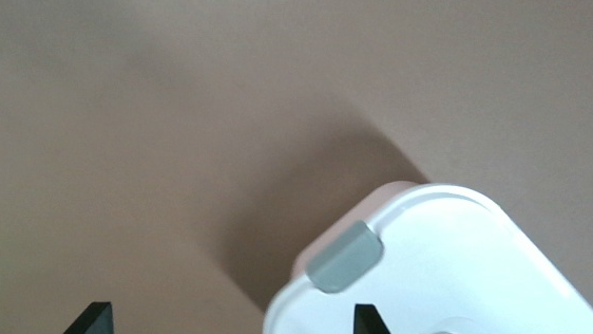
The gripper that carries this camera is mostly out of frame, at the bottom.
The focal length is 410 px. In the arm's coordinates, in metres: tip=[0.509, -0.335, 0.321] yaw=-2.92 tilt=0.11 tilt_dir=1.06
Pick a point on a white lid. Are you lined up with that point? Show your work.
White lid: pixel (464, 292)
Where the gripper would land: (270, 175)
Error right in the picture ≈ 0.167 m
Error up in the picture ≈ -0.072 m
Picture right, in the arm's axes = (cos(yaw), sin(yaw)) = (cos(-2.92), sin(-2.92)) = (-0.976, -0.220)
Picture up, in the arm's axes = (-sin(yaw), cos(yaw)) = (0.220, -0.976)
Move = error right × picture right + error up × picture up = 0.167 × (-0.976, -0.220) + (-0.072) × (0.220, -0.976) = (-0.179, 0.034) m
New position = tip + move = (0.509, -0.335) + (-0.179, 0.034) = (0.330, -0.301) m
Distance to move = √((-0.179)² + 0.034²) = 0.182 m
Lined up (within 0.02 m)? 0.182 ≥ 0.02, so no
